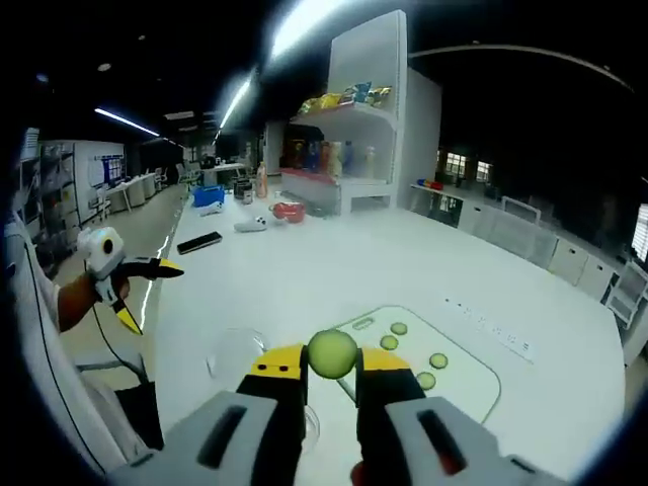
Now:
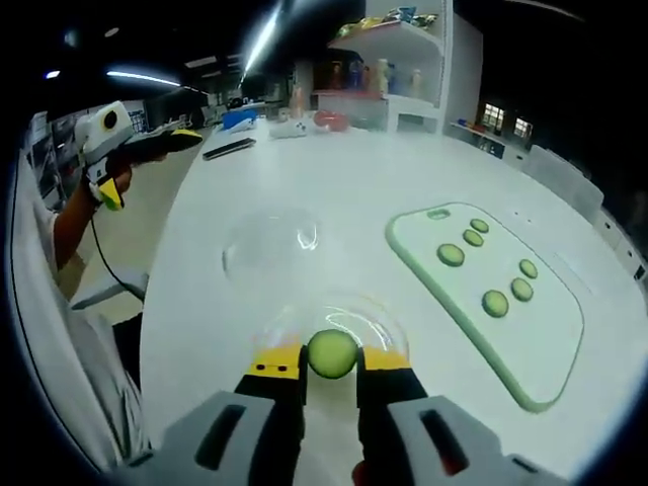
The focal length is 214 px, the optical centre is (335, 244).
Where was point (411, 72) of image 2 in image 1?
[365, 150]
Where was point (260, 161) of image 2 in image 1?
[227, 261]
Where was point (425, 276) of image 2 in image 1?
[341, 380]
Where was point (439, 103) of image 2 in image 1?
[392, 178]
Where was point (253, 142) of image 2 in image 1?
[220, 238]
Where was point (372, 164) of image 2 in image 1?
[318, 270]
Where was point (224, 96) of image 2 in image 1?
[198, 152]
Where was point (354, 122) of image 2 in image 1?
[311, 209]
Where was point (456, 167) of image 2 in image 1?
[397, 256]
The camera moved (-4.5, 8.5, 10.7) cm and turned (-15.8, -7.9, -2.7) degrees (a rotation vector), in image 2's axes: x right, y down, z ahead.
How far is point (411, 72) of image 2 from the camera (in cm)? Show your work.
Same point in image 1: (365, 150)
Lens distortion: too large to triangulate
Depth ≈ 76.2 cm
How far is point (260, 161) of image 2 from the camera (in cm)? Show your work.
Same point in image 1: (227, 261)
Lens distortion: too large to triangulate
Depth ≈ 43.8 cm
